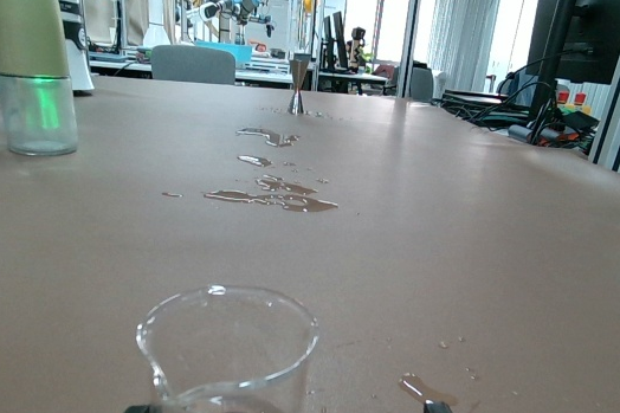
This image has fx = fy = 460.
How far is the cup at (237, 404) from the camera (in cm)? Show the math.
Real size ≈ 5.1 cm
Endpoints: (152, 404), (302, 404)
Apparent size = 302 - 152 = 150 px
Distance = focal length · real size / apparent size = 460 · 5.1 / 150 = 15.6 cm
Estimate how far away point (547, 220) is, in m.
0.359
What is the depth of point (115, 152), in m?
0.521
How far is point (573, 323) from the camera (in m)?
0.229
